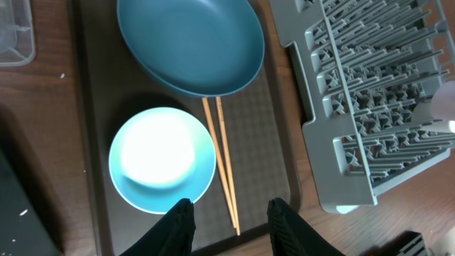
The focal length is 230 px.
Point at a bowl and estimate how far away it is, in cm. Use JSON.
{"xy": [161, 152], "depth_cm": 30.2}
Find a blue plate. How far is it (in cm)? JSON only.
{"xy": [195, 38], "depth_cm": 35.2}
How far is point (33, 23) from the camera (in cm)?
26.2
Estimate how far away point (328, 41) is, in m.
0.358
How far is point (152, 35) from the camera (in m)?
0.318
